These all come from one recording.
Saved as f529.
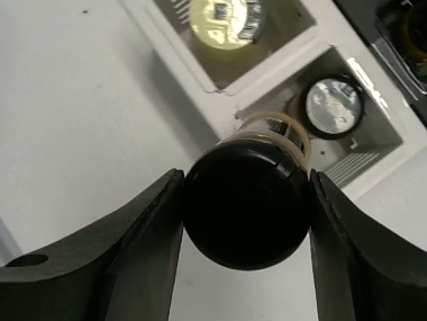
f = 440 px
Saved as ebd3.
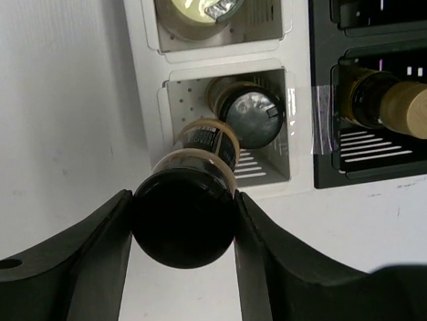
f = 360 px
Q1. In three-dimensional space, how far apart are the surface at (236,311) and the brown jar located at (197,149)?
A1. About 31.8 cm

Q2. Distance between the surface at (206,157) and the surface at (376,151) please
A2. About 17.2 cm

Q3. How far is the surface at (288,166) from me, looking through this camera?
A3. About 24.4 cm

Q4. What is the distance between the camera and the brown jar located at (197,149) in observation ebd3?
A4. About 16.8 cm

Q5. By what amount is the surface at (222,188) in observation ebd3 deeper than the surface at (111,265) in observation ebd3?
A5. About 3.2 cm

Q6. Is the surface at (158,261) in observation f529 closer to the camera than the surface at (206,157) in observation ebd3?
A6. Yes

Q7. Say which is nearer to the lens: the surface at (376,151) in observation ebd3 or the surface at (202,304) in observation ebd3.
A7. The surface at (376,151) in observation ebd3

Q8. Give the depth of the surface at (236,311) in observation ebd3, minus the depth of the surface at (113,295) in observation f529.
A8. 34.5 cm

